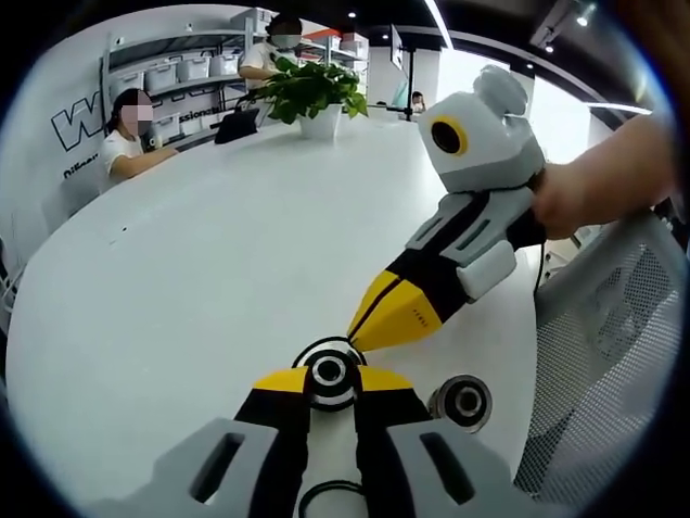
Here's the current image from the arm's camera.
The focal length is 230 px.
(1) Which object lies further away from the lens, the spot at pixel (404, 248) or the spot at pixel (472, 220)? Answer in a sentence.
Solution: It's the spot at pixel (404, 248).
(2) From the viewpoint of this shot, is the spot at pixel (449, 186) under 7 centimetres away?
Solution: no
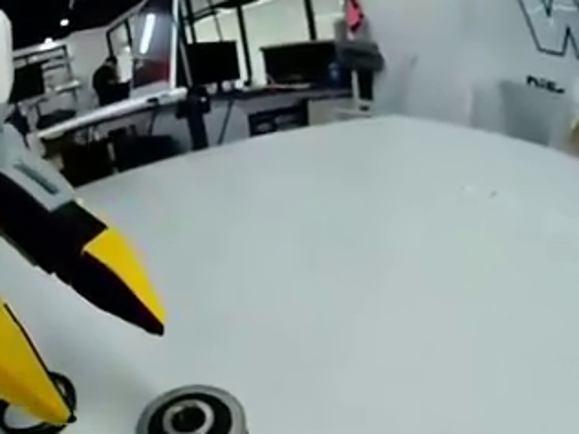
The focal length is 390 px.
(3) Which object lies further away from the lens, the spot at pixel (209, 299) or the spot at pixel (101, 17)? Answer in a sentence.
Solution: It's the spot at pixel (101, 17).
(4) From the viewpoint of this shot, is the spot at pixel (314, 163) under 20 centimetres away?
Solution: no
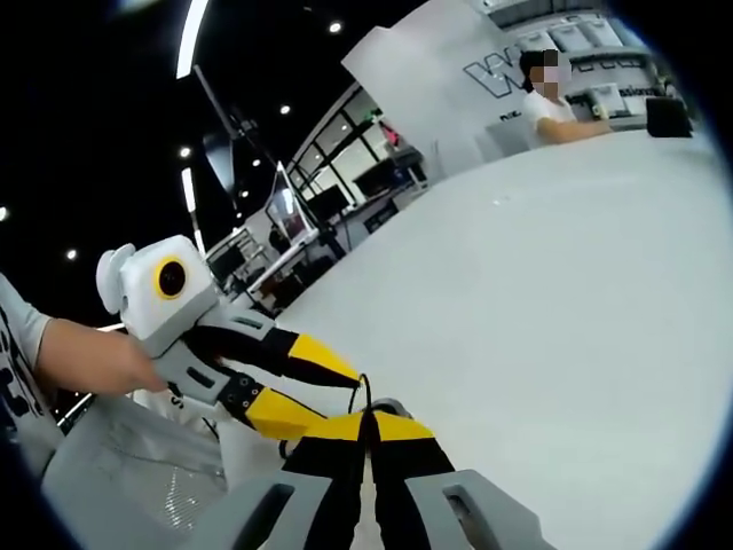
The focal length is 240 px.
(5) Which object lies further away from the lens, the spot at pixel (512, 426) or the spot at pixel (376, 253)? Answer in a sentence.
Solution: It's the spot at pixel (376, 253).
(6) From the viewpoint of this shot, is the spot at pixel (356, 169) under 780 centimetres away?
Solution: yes
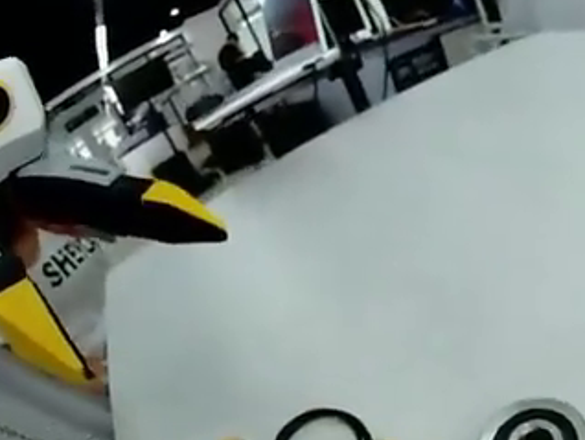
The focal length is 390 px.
(7) Which object lies further away from the lens, the spot at pixel (271, 374) or the spot at pixel (35, 308)? Answer in a sentence.
Solution: It's the spot at pixel (271, 374).
(8) From the viewpoint of this shot, is the spot at pixel (197, 179) under 200 centimetres away?
Solution: no
